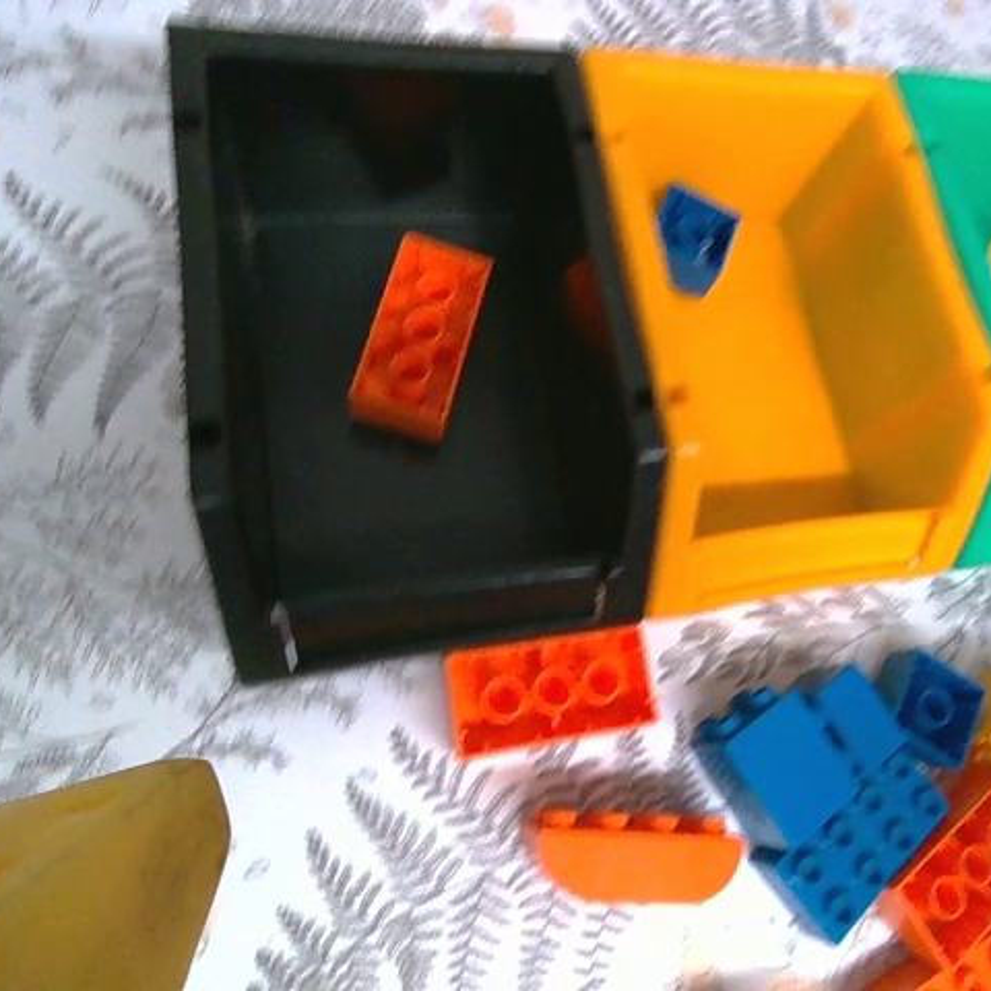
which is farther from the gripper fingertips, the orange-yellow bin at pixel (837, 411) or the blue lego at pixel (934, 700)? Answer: The orange-yellow bin
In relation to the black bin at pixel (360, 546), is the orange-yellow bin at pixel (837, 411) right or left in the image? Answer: Right
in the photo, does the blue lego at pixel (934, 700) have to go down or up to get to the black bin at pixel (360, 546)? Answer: Up
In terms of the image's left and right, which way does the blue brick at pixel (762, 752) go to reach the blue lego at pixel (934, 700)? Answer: Right
